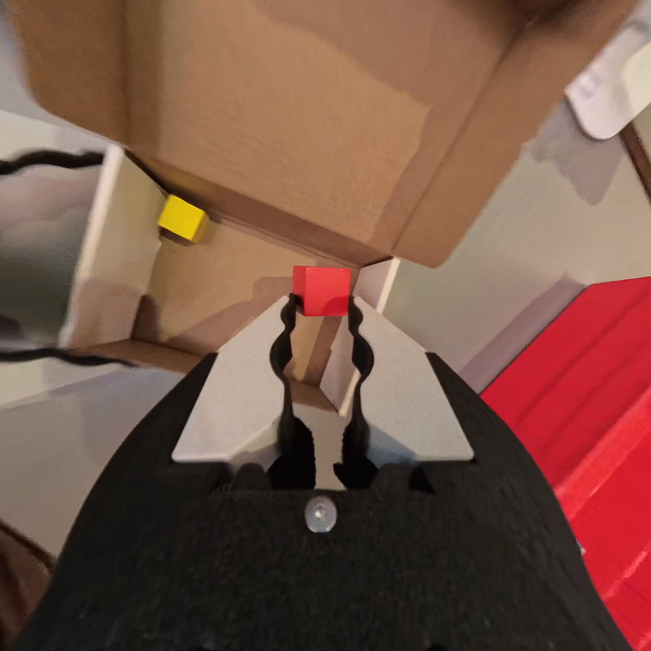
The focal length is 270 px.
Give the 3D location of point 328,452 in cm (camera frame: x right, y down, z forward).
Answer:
(0.3, 10.6, 22.8)

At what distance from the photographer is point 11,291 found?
17.0cm

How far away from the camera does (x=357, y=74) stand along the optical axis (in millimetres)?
114

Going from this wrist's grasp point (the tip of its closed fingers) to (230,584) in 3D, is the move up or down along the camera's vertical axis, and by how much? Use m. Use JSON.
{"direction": "down", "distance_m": 0.055}

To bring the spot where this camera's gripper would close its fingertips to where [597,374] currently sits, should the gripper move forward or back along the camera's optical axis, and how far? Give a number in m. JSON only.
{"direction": "forward", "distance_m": 0.033}

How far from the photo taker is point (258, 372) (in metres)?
0.086

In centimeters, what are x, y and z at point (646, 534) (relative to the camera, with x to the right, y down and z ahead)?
(29.2, 19.0, 24.8)

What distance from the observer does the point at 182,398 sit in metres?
0.077

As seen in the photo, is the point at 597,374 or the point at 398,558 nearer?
the point at 398,558

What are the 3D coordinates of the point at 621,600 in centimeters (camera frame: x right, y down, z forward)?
(25.1, 23.3, 23.1)

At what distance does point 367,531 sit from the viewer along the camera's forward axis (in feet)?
0.155

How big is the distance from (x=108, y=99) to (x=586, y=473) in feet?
1.538

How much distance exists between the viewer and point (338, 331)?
21.4cm

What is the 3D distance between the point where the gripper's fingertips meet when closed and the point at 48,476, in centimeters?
22.3

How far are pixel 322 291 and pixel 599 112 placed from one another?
1.059 ft

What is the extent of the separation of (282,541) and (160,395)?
0.612 feet

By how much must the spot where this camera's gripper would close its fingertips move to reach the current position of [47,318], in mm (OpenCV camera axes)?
(-178, 10, 24)

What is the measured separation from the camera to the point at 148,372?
0.192 meters

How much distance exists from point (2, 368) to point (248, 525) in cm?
13.7

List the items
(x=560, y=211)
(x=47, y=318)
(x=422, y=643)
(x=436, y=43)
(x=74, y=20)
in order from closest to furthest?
(x=422, y=643) < (x=74, y=20) < (x=436, y=43) < (x=47, y=318) < (x=560, y=211)

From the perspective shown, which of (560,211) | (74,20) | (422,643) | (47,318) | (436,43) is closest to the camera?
(422,643)

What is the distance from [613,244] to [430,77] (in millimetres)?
289

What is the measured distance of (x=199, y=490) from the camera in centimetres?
5.7

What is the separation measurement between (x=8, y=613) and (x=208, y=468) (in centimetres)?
32.6

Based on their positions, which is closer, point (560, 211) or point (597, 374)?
point (597, 374)

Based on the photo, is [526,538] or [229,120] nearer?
[526,538]

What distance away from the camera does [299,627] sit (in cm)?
3.8
